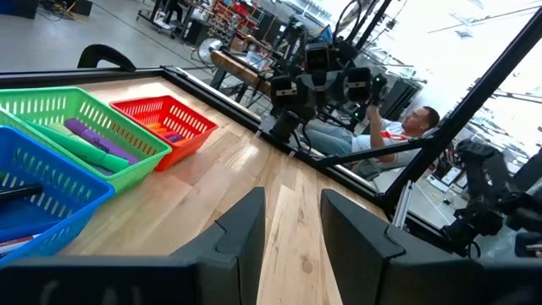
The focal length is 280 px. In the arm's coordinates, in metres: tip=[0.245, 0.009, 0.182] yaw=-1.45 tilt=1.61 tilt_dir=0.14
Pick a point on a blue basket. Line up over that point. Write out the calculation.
Blue basket: pixel (59, 210)
Spot straight below the gripper: below the image
Error right in the image ~ -0.139 m
Error up in the image ~ 0.121 m
Image right, in the arm's axes = (cos(yaw), sin(yaw)) = (cos(-1.45), sin(-1.45)) = (0.121, -0.993)
Image up, in the arm's axes = (-sin(yaw), cos(yaw)) = (0.993, 0.121)
Move = error right * image right + error up * image up = -0.139 * (0.121, -0.993) + 0.121 * (0.993, 0.121) = (0.103, 0.153) m
Target = tip + move = (0.245, 0.009) + (0.103, 0.153) = (0.348, 0.162) m
Length of the move = sqrt(0.103**2 + 0.153**2) = 0.184 m
Lined up to begin with (within 0.02 m)? 0.184 >= 0.02, so no
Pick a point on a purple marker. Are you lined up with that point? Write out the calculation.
Purple marker: pixel (74, 125)
Spot straight below the gripper: below the image
Error right in the image ~ -0.209 m
Error up in the image ~ 0.227 m
Image right, in the arm's axes = (cos(yaw), sin(yaw)) = (cos(-1.45), sin(-1.45)) = (0.121, -0.993)
Image up, in the arm's axes = (-sin(yaw), cos(yaw)) = (0.993, 0.121)
Move = error right * image right + error up * image up = -0.209 * (0.121, -0.993) + 0.227 * (0.993, 0.121) = (0.200, 0.235) m
Target = tip + move = (0.245, 0.009) + (0.200, 0.235) = (0.445, 0.244) m
Length of the move = sqrt(0.200**2 + 0.235**2) = 0.309 m
Lined up (within 0.02 m)? 0.309 >= 0.02, so no
